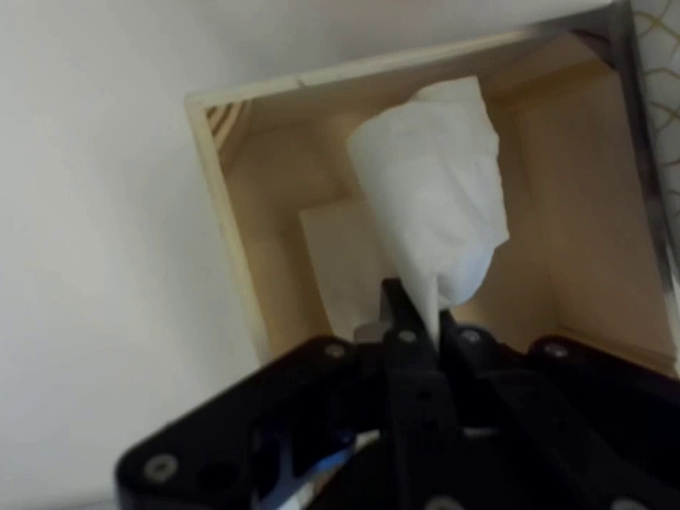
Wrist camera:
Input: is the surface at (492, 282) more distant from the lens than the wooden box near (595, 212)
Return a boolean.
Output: true
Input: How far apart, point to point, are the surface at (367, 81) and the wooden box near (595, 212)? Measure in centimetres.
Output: Around 9.2 cm, point to point.
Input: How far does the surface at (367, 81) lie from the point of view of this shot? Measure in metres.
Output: Close to 0.154 m.
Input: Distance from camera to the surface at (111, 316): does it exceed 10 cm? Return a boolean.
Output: true
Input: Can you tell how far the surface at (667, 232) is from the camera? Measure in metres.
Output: The camera is 0.145 m from the surface at (667, 232).
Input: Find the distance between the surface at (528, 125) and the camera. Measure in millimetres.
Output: The depth is 209 mm.
